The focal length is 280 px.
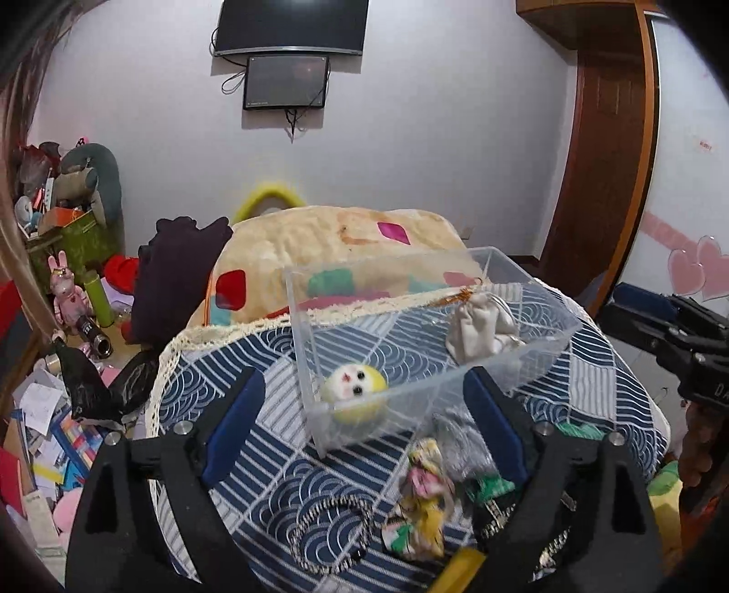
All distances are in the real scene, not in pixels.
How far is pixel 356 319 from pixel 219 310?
1.153 feet

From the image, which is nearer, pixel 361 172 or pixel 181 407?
pixel 181 407

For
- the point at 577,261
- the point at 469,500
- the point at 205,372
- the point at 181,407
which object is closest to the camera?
the point at 469,500

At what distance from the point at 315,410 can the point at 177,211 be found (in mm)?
1553

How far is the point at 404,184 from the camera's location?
5.055ft

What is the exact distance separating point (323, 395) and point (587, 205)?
2.310 metres

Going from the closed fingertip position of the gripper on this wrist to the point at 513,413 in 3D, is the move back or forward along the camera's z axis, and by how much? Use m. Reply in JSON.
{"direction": "back", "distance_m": 0.055}

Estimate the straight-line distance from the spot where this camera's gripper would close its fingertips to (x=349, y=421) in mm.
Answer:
59

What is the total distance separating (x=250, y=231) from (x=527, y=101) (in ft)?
6.561

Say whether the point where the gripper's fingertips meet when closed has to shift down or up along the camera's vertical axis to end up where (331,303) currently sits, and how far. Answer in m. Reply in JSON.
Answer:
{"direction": "up", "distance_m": 0.026}

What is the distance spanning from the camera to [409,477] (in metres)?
0.136

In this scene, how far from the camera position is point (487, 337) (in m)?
0.231

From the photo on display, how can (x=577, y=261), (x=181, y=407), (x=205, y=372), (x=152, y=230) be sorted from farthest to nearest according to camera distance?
(x=577, y=261) > (x=152, y=230) > (x=205, y=372) > (x=181, y=407)

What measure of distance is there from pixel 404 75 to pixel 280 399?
5.259ft

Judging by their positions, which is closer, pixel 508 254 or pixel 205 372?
pixel 205 372

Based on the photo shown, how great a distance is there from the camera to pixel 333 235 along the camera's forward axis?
68.7cm

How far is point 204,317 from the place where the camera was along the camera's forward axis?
1.667 feet

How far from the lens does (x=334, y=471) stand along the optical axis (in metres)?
0.181

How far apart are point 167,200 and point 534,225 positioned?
8.614ft

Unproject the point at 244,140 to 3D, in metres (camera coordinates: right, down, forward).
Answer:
(-0.604, -0.771, 1.153)

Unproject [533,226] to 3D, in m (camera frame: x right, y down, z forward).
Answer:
(1.427, -0.577, 2.014)

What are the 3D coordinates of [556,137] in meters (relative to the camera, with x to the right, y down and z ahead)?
(1.525, -1.254, 1.584)

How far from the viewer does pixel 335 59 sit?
40.50 inches

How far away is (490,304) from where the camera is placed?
0.765 ft

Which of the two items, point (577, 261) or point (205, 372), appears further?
point (577, 261)

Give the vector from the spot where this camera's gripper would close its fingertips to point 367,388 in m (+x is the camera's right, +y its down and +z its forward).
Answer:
(0.002, 0.035, 0.070)

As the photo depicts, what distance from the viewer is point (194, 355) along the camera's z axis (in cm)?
25.5
